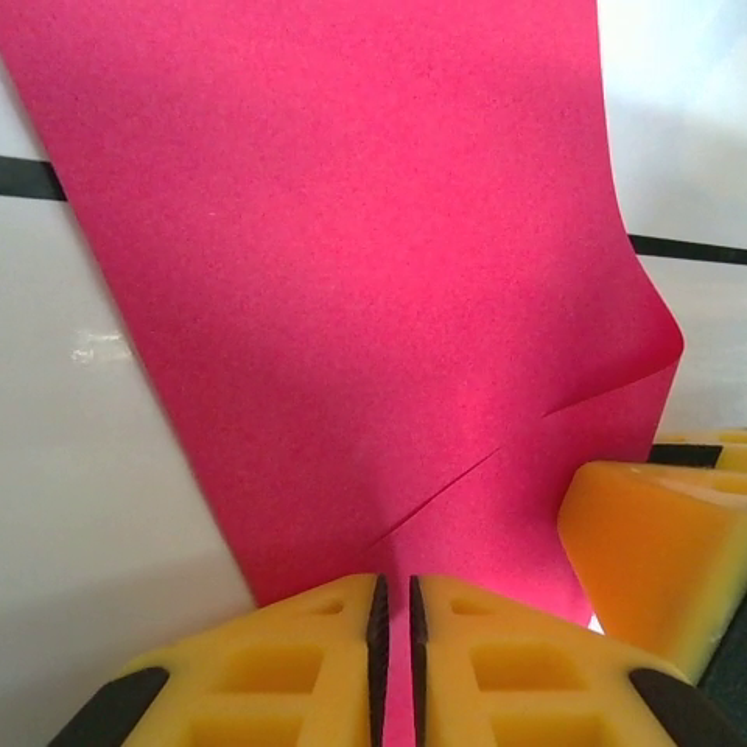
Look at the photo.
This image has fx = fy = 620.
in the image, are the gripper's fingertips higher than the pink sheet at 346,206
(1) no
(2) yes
1

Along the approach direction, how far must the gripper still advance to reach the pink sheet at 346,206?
0.8 in

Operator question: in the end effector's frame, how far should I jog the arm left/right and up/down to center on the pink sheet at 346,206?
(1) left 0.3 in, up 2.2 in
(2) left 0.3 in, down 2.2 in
1

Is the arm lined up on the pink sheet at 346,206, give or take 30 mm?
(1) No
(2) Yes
1

